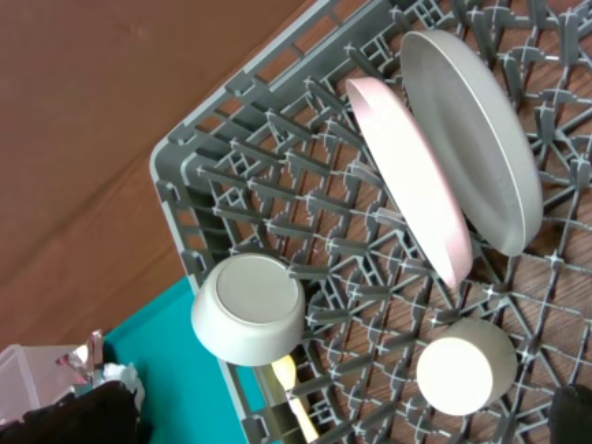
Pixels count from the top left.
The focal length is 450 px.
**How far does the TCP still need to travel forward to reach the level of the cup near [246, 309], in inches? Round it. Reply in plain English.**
The remaining forward travel before the fingers are even with the cup near [246, 309] is 11 in.

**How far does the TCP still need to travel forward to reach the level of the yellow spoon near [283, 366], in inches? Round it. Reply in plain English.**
The remaining forward travel before the fingers are even with the yellow spoon near [283, 366] is 12 in.

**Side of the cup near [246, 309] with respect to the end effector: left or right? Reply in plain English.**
The cup near [246, 309] is positioned to the gripper's left.

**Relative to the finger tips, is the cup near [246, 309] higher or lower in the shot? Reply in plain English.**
In the shot, the cup near [246, 309] appears higher than the finger tips.

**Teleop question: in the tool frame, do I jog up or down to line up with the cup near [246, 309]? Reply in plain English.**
In the tool frame, the vertical direction toward the cup near [246, 309] is down.

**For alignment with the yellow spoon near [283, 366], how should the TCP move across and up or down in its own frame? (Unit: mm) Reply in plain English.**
To line the gripper up with the yellow spoon near [283, 366] in its own frame, it should move 64 mm to the left and 244 mm down.

